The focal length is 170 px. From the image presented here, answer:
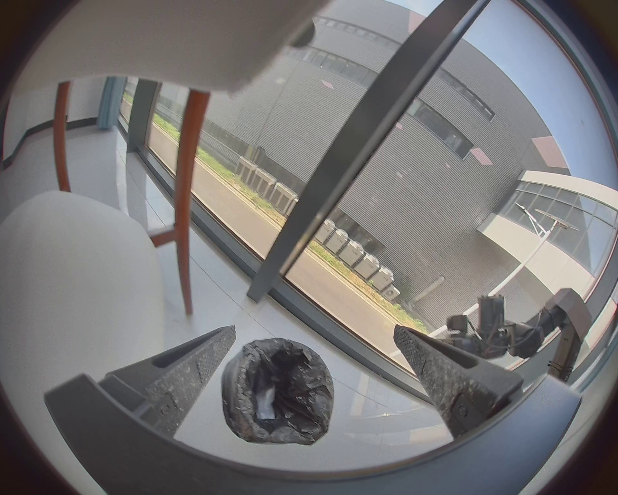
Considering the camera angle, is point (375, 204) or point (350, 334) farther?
point (350, 334)

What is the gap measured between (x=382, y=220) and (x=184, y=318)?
2.372ft

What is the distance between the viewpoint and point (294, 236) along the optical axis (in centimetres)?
44.9

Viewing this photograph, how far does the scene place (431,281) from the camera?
51.7cm

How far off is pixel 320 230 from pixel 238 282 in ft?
1.319

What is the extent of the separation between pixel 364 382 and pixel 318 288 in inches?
19.47

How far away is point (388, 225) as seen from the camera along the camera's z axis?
50.2cm

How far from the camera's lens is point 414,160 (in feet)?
1.299

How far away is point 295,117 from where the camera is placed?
470 millimetres

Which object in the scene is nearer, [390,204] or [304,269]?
[390,204]

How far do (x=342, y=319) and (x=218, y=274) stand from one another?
579mm

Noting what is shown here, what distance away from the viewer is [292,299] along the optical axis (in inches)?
27.15

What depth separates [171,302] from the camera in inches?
17.86

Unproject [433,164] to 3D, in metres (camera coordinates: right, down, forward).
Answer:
(0.356, -0.236, 0.378)

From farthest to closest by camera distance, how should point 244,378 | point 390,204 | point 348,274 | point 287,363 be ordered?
1. point 348,274
2. point 390,204
3. point 287,363
4. point 244,378

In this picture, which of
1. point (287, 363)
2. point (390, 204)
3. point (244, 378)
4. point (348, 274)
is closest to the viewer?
point (244, 378)

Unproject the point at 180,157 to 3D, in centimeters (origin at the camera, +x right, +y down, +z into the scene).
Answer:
(-16.7, -11.7, 16.7)

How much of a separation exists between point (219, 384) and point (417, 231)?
774 millimetres

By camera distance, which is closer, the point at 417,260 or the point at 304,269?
the point at 417,260

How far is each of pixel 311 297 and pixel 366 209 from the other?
0.446 m

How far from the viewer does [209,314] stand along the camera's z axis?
1.670ft

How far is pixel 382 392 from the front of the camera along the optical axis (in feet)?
1.984

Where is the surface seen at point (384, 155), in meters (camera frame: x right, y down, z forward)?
(0.219, -0.266, 0.422)
